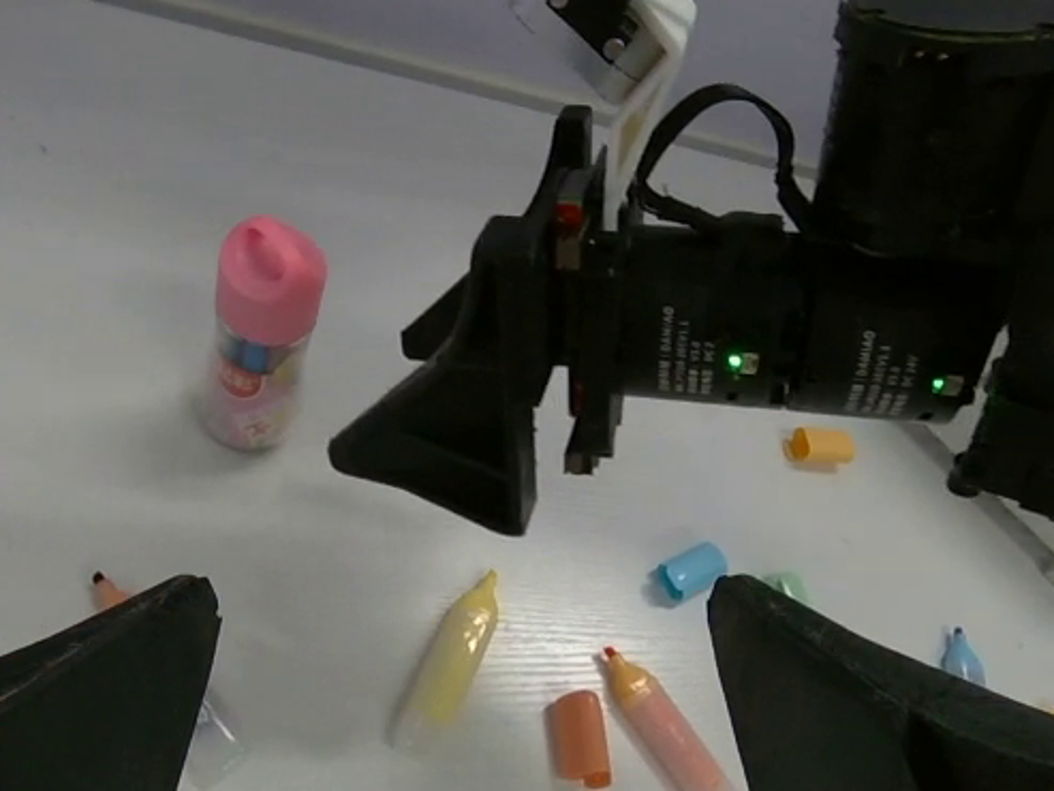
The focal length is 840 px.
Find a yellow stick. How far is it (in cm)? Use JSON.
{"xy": [450, 659], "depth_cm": 39.0}
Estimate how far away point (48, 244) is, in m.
0.42
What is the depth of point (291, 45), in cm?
58.1
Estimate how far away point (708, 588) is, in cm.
47.5
